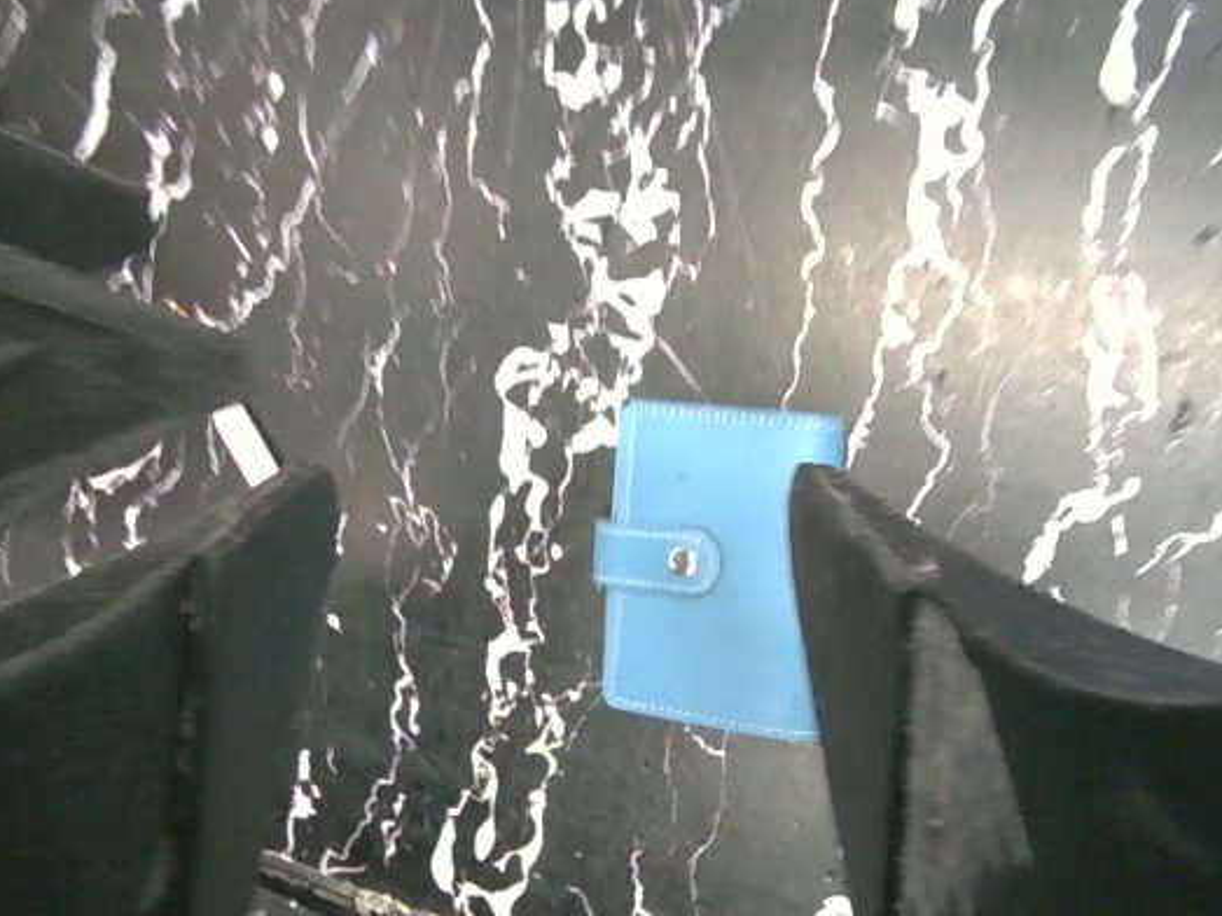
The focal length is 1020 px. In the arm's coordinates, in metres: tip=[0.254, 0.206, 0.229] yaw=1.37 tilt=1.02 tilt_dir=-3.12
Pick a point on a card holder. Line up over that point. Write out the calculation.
Card holder: pixel (692, 559)
Spot straight below the gripper: (785, 476)
Gap right in the picture: about -0.027 m
Gap up in the picture: about -0.026 m
Picture right, in the arm's axes = (cos(yaw), sin(yaw)) = (cos(1.37), sin(1.37)) = (0.199, 0.980)
Picture up, in the arm's axes = (-sin(yaw), cos(yaw)) = (-0.980, 0.199)
Move = gap right * picture right + gap up * picture up = -0.027 * (0.199, 0.980) + (-0.026) * (-0.980, 0.199) = (0.020, -0.032) m
New position = tip + move = (0.254, 0.206) + (0.020, -0.032) = (0.274, 0.174) m
Length of the move = sqrt(0.020^2 + (-0.032)^2) = 0.038 m
Lined up to begin with (within 0.02 m)? 0.038 >= 0.02, so no
